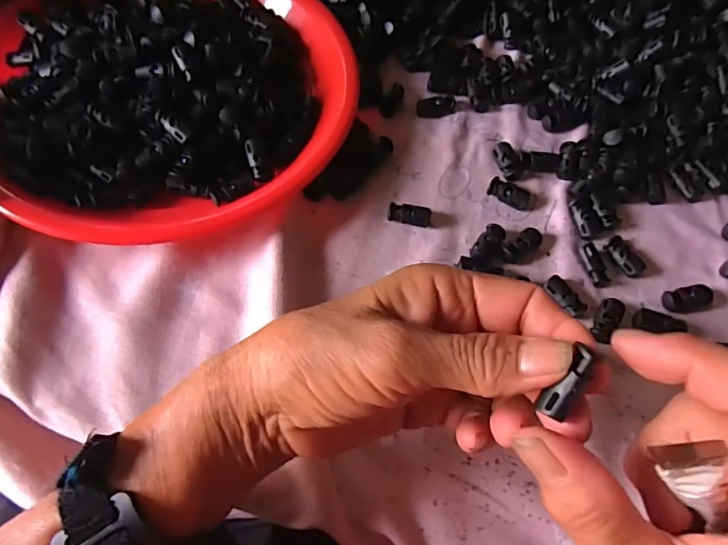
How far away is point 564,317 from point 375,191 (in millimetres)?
179

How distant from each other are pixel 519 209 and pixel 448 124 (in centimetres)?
8.2

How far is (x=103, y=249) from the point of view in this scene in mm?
309

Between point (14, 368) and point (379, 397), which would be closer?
point (379, 397)

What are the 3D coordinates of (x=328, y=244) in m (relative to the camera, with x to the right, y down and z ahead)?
(-0.022, -0.018, 0.320)

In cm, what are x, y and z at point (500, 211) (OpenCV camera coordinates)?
(9.1, -4.0, 34.5)

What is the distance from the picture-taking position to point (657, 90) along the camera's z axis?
1.238 feet

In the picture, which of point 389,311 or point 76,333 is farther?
point 76,333

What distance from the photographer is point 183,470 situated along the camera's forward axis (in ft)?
0.635

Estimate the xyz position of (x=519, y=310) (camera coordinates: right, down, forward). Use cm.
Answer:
(6.1, 1.5, 20.2)

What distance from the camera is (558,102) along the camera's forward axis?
0.382m

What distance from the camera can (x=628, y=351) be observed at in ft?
0.559

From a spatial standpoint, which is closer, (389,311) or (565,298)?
(389,311)

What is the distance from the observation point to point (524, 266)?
32.7 centimetres

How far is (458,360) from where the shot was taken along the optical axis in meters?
0.178

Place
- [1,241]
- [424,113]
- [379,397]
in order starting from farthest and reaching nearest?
[424,113] → [1,241] → [379,397]

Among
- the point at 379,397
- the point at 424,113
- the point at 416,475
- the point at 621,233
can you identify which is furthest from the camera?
the point at 424,113

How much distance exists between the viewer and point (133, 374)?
27.4cm

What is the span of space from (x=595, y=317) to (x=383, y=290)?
0.169 m

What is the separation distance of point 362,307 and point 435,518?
0.129 metres

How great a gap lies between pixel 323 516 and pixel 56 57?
32.2 cm

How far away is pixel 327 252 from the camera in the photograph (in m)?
0.318

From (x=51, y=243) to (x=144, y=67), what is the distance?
0.415 ft
